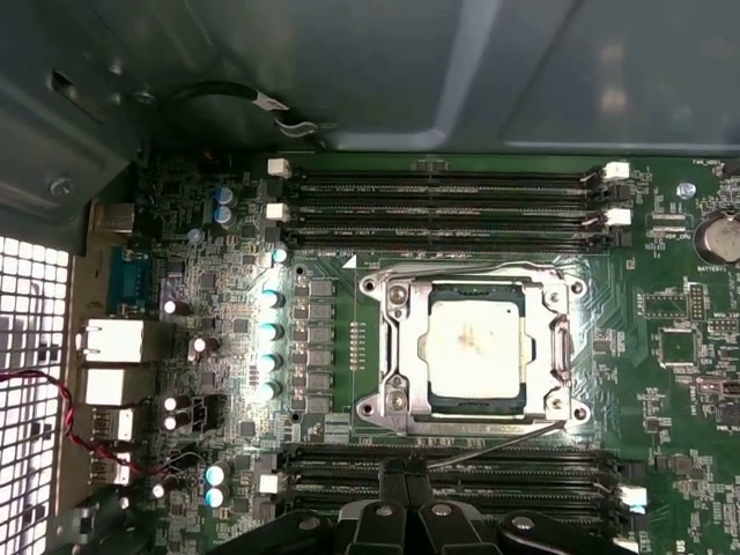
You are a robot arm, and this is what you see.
Tell me the distance between the green motherboard at (x=671, y=347) and the cpu cover at (x=559, y=347). [meters] Leave out the unit.
Answer: 0.053
Please tell me the depth of the thin locking lever at (x=493, y=444) as seen from the camera. [meters] Leave out the unit.
Answer: 0.201
So how far away from us is the cpu cover at (x=559, y=347) in this picture (meters)? Leave out the unit.
Answer: 0.200
From this vantage point, how far off is point (x=434, y=244) (meters)? Leave out the unit.
Answer: 0.210
Assess if point (x=333, y=190) is at a larger distance from the camera than point (x=29, y=355). Answer yes or no.
Answer: yes
